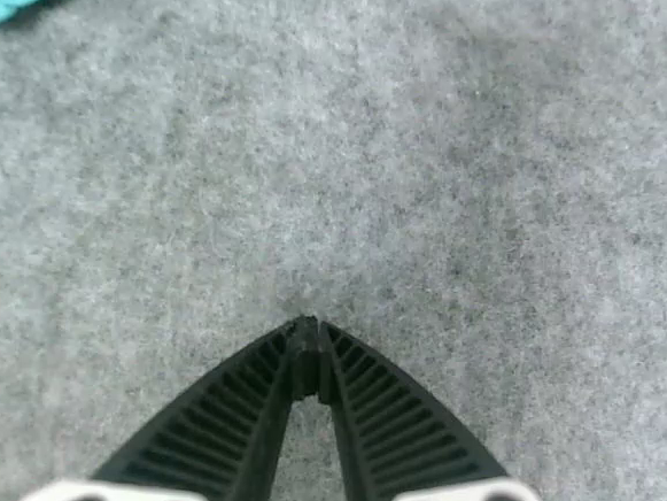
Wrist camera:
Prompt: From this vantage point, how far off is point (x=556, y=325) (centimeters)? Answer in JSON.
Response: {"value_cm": 14.6}

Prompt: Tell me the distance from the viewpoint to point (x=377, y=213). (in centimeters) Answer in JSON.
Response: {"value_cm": 14.0}

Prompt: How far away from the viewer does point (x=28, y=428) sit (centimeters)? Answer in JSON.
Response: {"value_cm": 12.6}

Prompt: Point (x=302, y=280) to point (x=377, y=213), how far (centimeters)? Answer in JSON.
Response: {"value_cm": 2.7}

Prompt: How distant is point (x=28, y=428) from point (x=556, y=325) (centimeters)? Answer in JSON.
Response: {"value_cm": 13.9}

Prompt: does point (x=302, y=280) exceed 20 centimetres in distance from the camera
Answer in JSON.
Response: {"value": false}

